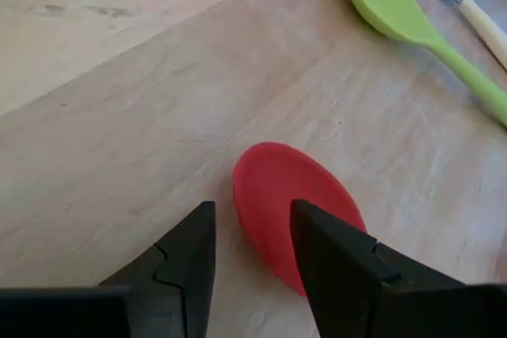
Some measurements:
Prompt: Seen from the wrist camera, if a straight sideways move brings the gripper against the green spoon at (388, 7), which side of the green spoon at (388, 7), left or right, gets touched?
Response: left

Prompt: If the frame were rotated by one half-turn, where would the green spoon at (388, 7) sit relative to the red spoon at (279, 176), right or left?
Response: left

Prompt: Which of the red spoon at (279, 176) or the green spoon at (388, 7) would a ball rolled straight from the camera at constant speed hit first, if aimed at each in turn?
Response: the red spoon

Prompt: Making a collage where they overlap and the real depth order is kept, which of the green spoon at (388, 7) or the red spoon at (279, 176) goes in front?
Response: the red spoon

